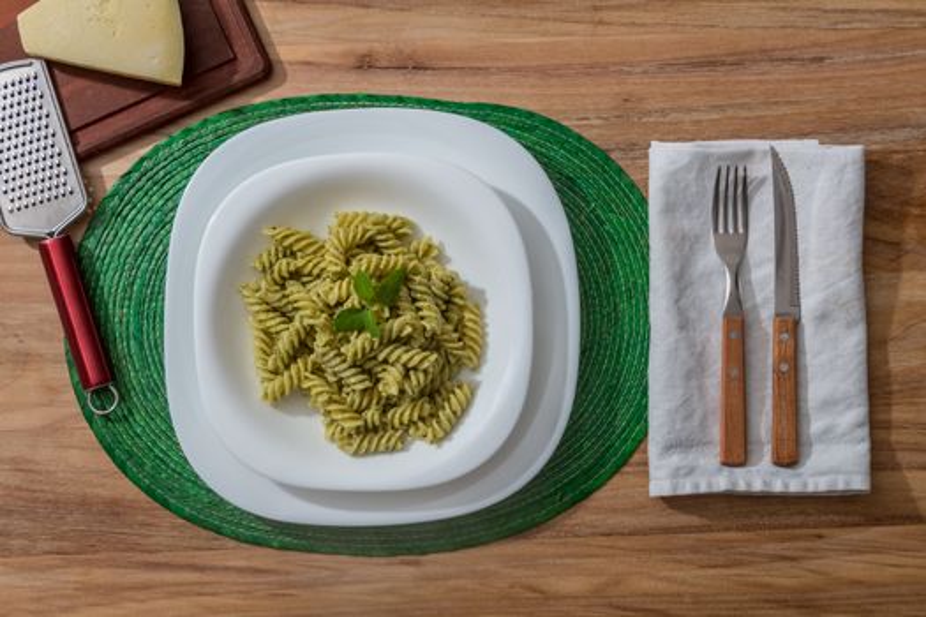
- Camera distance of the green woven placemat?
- ~110.4 cm.
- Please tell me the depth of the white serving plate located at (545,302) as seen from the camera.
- ~108.0 cm.
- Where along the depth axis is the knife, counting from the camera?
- ~108.6 cm.
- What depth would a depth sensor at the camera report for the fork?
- ~108.8 cm.
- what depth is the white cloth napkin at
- ~109.9 cm.
